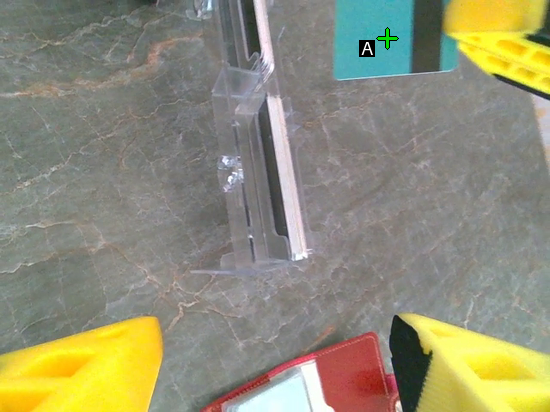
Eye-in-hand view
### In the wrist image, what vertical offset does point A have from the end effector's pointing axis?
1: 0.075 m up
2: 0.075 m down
1

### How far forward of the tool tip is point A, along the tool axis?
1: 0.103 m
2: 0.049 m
1

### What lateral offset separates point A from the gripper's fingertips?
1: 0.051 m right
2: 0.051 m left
1

